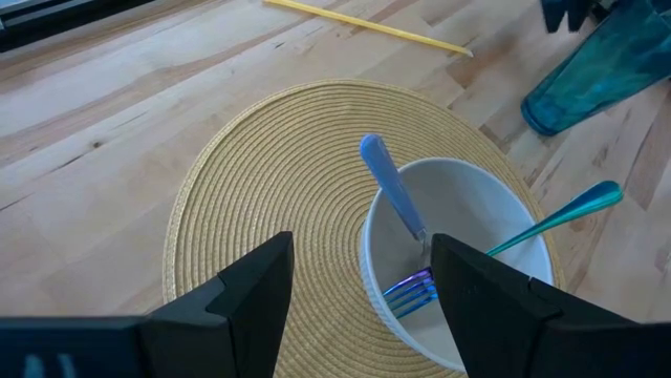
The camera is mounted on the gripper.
Question: Please report the distance between the lens and the spot at pixel (22, 226).
Answer: 25.8 centimeters

Question: The fork at (503, 242) is how far from the camera?
Answer: 31.6 centimeters

Question: Distance of the spot at pixel (316, 344) from camera < 67 centimeters? Write 1 for yes and 0 for no.
Answer: 1

Question: The spot at pixel (19, 57) — depth?
Answer: 30.7 centimeters

Question: From the camera's point of view, is the spot at pixel (63, 159) or the spot at pixel (584, 42) farther away?
Answer: the spot at pixel (584, 42)

Question: Between the spot at pixel (63, 92) and the fork at (503, 242), what's the distance?
Answer: 42.8 centimeters

